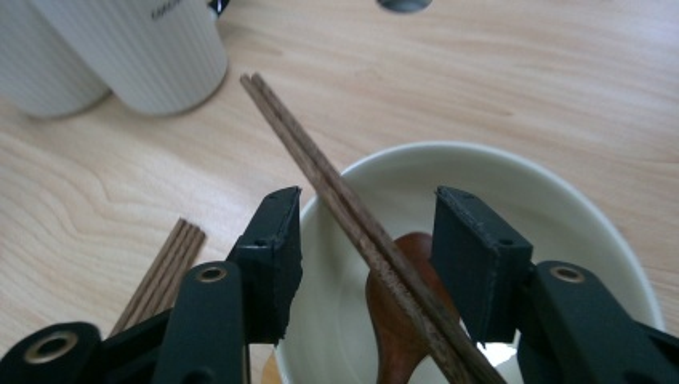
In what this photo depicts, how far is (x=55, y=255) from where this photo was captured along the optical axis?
0.682 feet

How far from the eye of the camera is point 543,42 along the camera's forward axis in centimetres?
25.9

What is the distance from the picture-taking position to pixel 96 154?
242 mm

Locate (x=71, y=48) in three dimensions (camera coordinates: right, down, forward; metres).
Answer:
(-0.178, -0.096, 0.230)

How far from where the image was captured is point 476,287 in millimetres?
79

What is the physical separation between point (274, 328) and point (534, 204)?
114 millimetres

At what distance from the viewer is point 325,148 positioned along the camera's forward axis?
9.02 inches

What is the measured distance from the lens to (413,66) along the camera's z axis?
0.847 feet

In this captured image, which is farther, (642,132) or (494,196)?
(642,132)

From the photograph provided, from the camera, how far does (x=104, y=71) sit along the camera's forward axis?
0.716 ft

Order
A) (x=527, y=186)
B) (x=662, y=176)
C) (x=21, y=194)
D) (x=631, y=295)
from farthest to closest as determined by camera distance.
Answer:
(x=21, y=194) → (x=662, y=176) → (x=527, y=186) → (x=631, y=295)

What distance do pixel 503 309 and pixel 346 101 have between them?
197 mm

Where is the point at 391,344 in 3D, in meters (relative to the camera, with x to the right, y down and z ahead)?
(0.019, 0.054, 0.122)

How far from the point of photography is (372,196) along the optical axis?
5.94 inches

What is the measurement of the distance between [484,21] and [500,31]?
0.02 meters

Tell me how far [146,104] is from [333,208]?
19.1 centimetres

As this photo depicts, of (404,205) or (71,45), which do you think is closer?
(404,205)

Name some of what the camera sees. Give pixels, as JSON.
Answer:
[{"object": "brown spoon", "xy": [397, 320]}]
